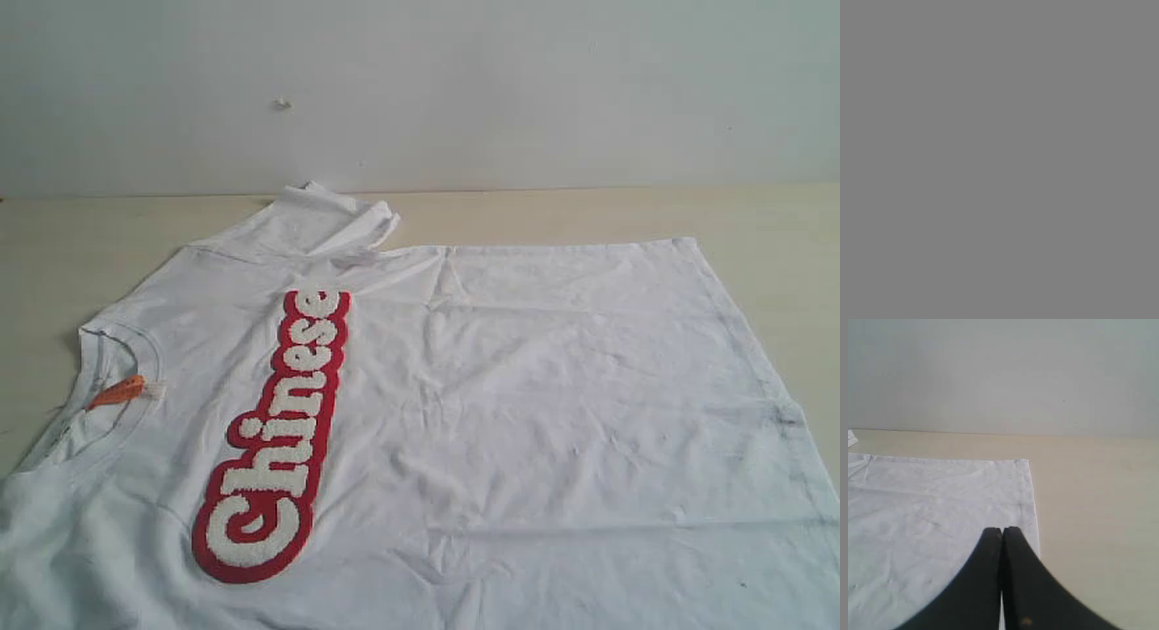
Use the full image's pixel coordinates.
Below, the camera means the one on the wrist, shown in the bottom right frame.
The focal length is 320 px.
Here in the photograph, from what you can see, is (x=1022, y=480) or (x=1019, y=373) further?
(x=1019, y=373)

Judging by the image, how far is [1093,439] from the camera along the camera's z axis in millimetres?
677

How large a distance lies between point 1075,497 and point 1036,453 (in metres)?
0.151

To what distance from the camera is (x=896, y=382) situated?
627mm

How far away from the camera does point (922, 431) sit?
69.1cm

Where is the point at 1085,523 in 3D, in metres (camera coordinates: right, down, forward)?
(0.112, 0.066, 0.440)

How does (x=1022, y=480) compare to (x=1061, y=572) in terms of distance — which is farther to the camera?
(x=1022, y=480)

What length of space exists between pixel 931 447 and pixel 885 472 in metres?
0.113

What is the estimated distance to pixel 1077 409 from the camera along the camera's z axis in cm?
64.3

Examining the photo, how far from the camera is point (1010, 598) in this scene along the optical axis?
8.7 cm

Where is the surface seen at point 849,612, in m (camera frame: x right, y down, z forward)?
(-0.150, 0.134, 0.317)

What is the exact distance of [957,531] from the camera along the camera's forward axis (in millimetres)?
421

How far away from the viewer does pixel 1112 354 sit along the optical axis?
0.568 m

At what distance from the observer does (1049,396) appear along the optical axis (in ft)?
2.055

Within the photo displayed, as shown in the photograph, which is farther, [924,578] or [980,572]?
[924,578]

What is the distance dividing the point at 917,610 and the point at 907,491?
21.1 cm

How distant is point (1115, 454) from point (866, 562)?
1.533 ft
